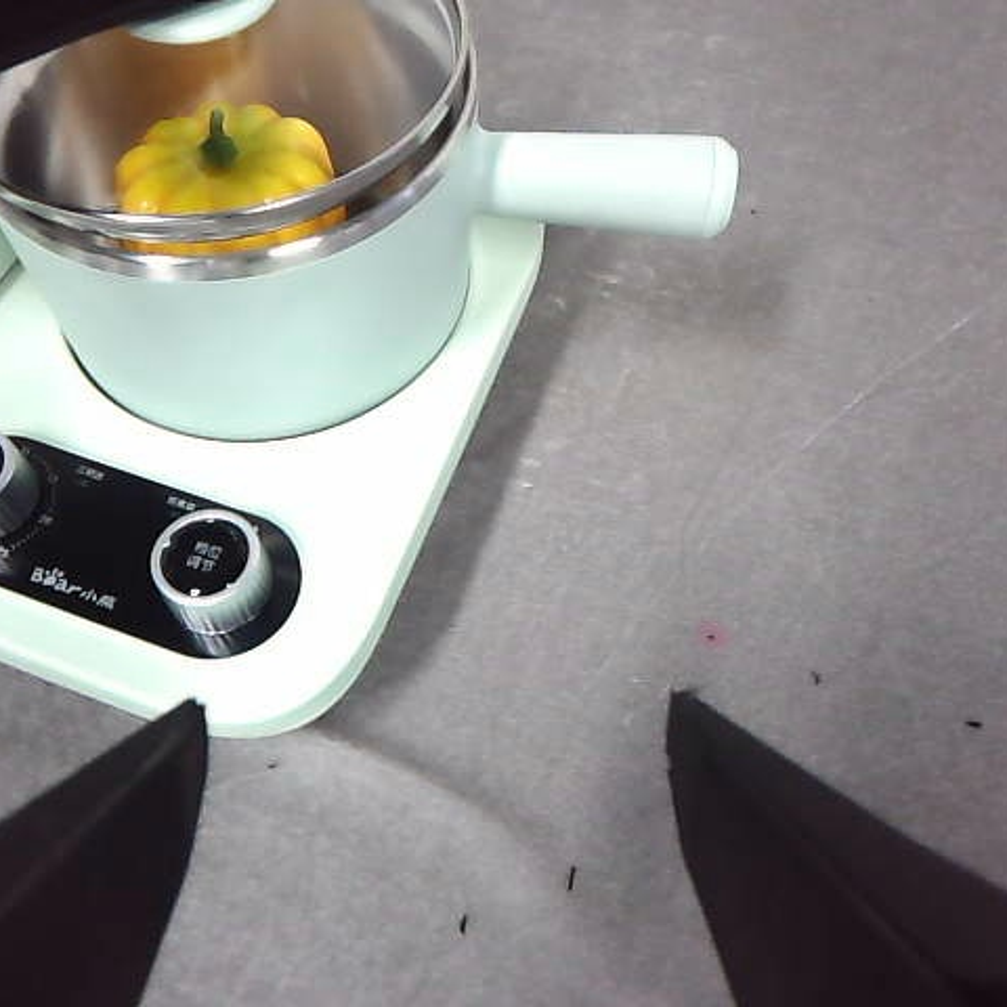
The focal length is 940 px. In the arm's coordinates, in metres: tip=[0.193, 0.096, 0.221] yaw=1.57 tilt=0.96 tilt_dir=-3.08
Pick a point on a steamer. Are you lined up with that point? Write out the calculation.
Steamer: at (277, 315)
Spot straight below the gripper: (488, 965)
Offset right in the picture ≈ -0.052 m
Offset up in the picture ≈ 0.153 m
Picture right, in the arm's axes = (cos(yaw), sin(yaw)) = (cos(1.57), sin(1.57)) = (0.001, 1.000)
Picture up, in the arm's axes = (-sin(yaw), cos(yaw)) = (-1.000, 0.001)
Move = offset right × picture right + offset up × picture up = -0.052 × (0.001, 1.000) + 0.153 × (-1.000, 0.001) = (-0.153, -0.052) m
New position = tip + move = (0.193, 0.096) + (-0.153, -0.052) = (0.040, 0.044) m
Distance to move = √((-0.153)² + (-0.052)²) = 0.162 m
Lined up (within 0.02 m)? 0.162 ≥ 0.02, so no
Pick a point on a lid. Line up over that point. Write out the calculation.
Lid: at (447, 74)
Spot straight below the gripper: (488, 965)
Offset right in the picture ≈ -0.001 m
Offset up in the picture ≈ 0.231 m
Picture right, in the arm's axes = (cos(yaw), sin(yaw)) = (cos(1.57), sin(1.57)) = (0.001, 1.000)
Picture up, in the arm's axes = (-sin(yaw), cos(yaw)) = (-1.000, 0.001)
Move = offset right × picture right + offset up × picture up = -0.001 × (0.001, 1.000) + 0.231 × (-1.000, 0.001) = (-0.231, -0.001) m
New position = tip + move = (0.193, 0.096) + (-0.231, -0.001) = (-0.038, 0.095) m
Distance to move = √((-0.231)² + (-0.001)²) = 0.231 m
Lined up before moving (within 0.02 m)? 0.231 ≥ 0.02, so no
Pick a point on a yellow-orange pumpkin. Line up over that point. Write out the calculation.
Yellow-orange pumpkin: at (225, 162)
Spot straight below the gripper: (488, 965)
Offset right in the picture ≈ -0.078 m
Offset up in the picture ≈ 0.229 m
Picture right, in the arm's axes = (cos(yaw), sin(yaw)) = (cos(1.57), sin(1.57)) = (0.001, 1.000)
Picture up, in the arm's axes = (-sin(yaw), cos(yaw)) = (-1.000, 0.001)
Move = offset right × picture right + offset up × picture up = -0.078 × (0.001, 1.000) + 0.229 × (-1.000, 0.001) = (-0.229, -0.078) m
New position = tip + move = (0.193, 0.096) + (-0.229, -0.078) = (-0.036, 0.018) m
Distance to move = √((-0.229)² + (-0.078)²) = 0.242 m
Lined up before moving (within 0.02 m)? 0.242 ≥ 0.02, so no
